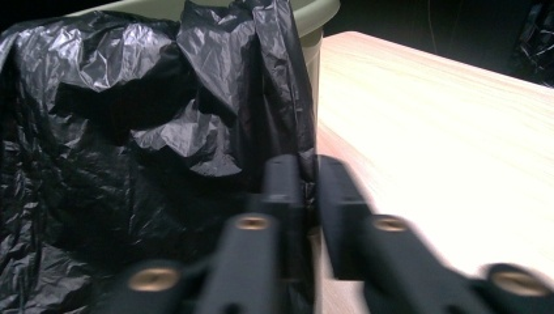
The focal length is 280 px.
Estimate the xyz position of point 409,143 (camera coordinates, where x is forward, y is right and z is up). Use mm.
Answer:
(351, 166, 18)

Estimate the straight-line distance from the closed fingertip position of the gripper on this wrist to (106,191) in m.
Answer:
0.09

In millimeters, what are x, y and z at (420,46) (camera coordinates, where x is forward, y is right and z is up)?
(1529, 783, 605)

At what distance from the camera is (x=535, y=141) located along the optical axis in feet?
1.06

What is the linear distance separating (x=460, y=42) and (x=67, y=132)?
1.74 meters

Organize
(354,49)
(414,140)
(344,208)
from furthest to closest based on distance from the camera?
1. (354,49)
2. (414,140)
3. (344,208)

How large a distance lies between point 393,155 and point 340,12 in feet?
4.07

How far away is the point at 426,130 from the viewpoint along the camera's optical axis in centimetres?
36.6

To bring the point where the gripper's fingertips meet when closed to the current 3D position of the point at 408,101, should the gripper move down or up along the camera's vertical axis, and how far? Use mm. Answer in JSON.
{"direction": "up", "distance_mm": 93}

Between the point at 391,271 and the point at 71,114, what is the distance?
0.14 m

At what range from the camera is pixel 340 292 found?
22.4 cm

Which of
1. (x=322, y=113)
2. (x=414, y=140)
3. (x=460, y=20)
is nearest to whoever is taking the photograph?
(x=414, y=140)

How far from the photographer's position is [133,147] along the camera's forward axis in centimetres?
12.5

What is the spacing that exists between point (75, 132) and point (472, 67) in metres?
0.58

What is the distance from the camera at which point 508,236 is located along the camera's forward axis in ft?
0.79

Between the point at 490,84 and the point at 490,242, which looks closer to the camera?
the point at 490,242

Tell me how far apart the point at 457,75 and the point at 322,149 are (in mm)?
294

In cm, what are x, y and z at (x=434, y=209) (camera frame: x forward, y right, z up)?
(27.2, 15.3, -5.0)

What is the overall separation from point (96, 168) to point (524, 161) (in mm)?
390

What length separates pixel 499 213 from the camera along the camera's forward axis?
25.9cm

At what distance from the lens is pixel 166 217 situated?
0.13 meters

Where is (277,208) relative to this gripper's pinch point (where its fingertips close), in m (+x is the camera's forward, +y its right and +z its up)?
(-0.038, -0.009, -0.005)

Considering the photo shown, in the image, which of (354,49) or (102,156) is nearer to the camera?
(102,156)

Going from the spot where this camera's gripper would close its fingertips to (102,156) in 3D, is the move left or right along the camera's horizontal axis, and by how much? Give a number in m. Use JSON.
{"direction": "left", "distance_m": 0.087}

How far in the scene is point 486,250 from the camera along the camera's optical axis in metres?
0.23

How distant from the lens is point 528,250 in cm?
23.0
